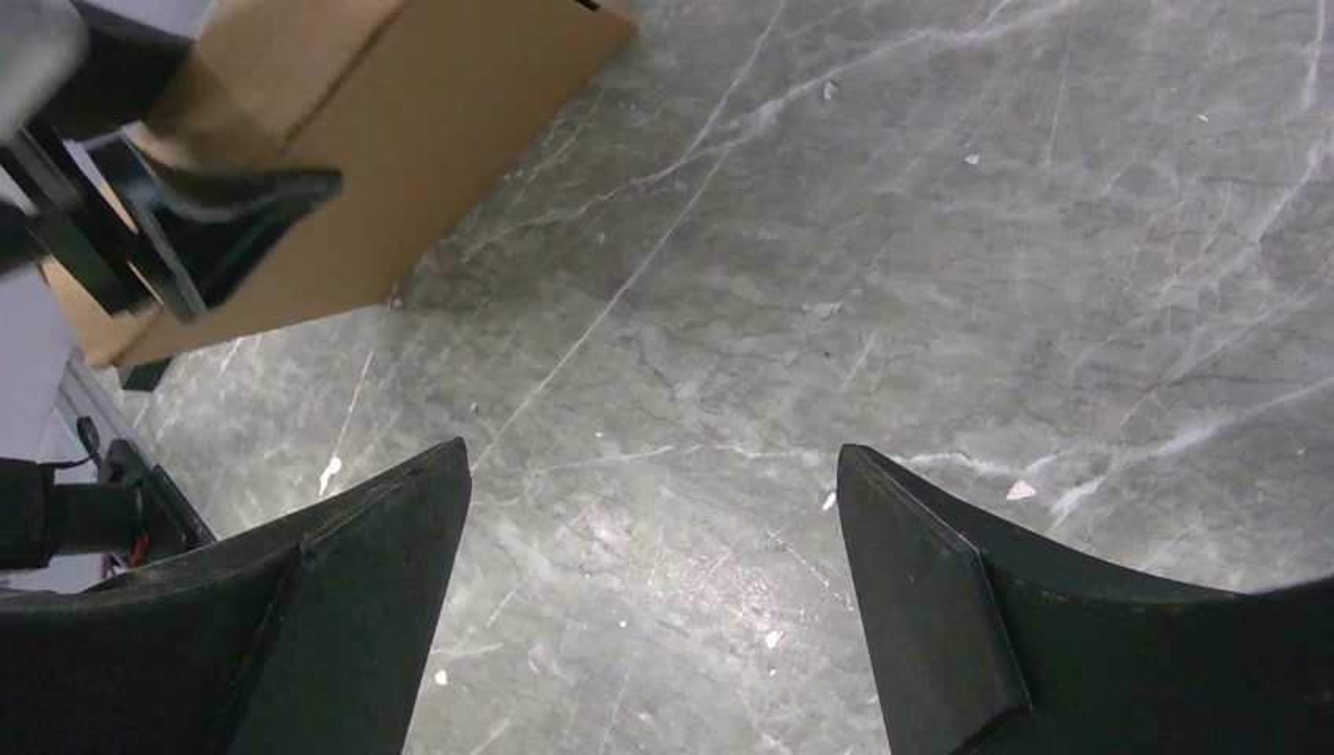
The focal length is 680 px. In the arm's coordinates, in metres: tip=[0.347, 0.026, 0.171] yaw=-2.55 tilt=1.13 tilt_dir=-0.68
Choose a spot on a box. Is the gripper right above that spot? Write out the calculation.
Box: pixel (400, 93)
Going straight down, the gripper lands at: (872, 477)
Gap right in the picture ≈ -0.150 m
Gap up in the picture ≈ 0.155 m
Picture right, in the arm's axes = (cos(yaw), sin(yaw)) = (cos(-2.55), sin(-2.55)) = (-0.830, -0.558)
Picture up, in the arm's axes = (-sin(yaw), cos(yaw)) = (0.558, -0.830)
Move = gap right × picture right + gap up × picture up = -0.150 × (-0.830, -0.558) + 0.155 × (0.558, -0.830) = (0.211, -0.045) m
New position = tip + move = (0.347, 0.026) + (0.211, -0.045) = (0.558, -0.019) m
Distance to move = √(0.211² + (-0.045)²) = 0.216 m
Lined up (within 0.02 m)? 0.216 ≥ 0.02, so no
